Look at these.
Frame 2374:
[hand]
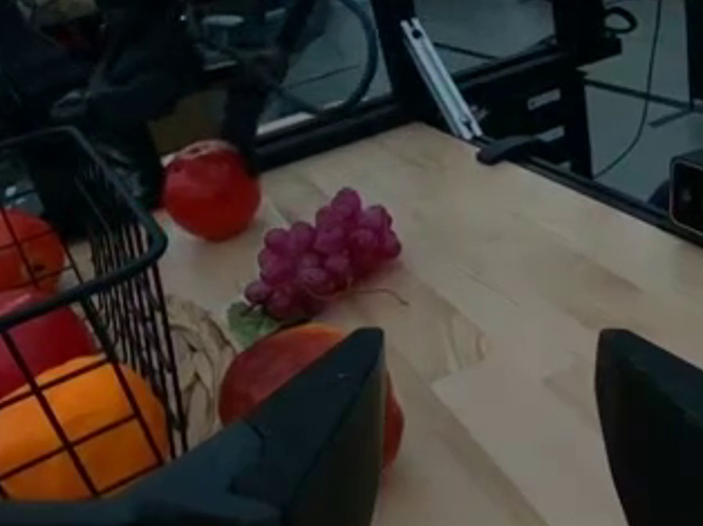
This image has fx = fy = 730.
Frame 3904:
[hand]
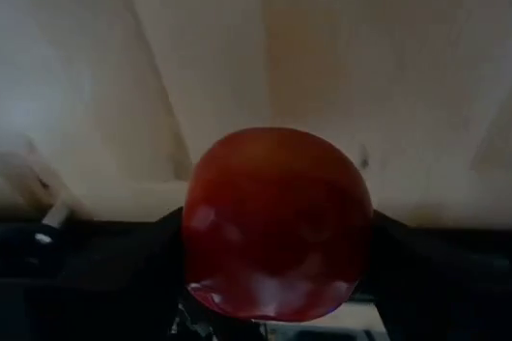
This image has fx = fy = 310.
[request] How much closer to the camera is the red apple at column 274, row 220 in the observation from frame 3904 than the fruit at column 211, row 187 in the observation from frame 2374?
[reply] 0.519 m
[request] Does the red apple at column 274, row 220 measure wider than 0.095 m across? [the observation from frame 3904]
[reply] no
